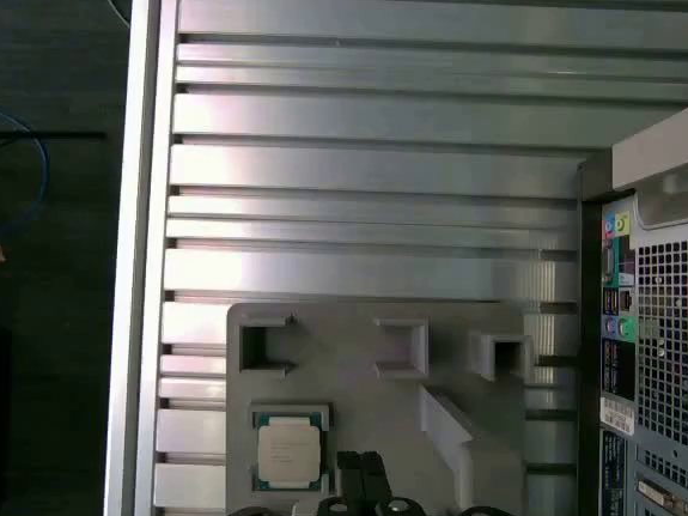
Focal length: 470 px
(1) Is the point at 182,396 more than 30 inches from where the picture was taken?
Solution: No
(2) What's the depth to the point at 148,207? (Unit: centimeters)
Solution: About 36.0 centimeters
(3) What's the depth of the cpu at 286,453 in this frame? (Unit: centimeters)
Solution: About 32.3 centimeters
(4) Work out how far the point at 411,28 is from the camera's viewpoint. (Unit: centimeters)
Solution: About 36.7 centimeters
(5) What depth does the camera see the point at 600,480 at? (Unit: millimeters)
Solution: About 330 millimeters
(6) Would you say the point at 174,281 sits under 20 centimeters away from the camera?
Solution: No
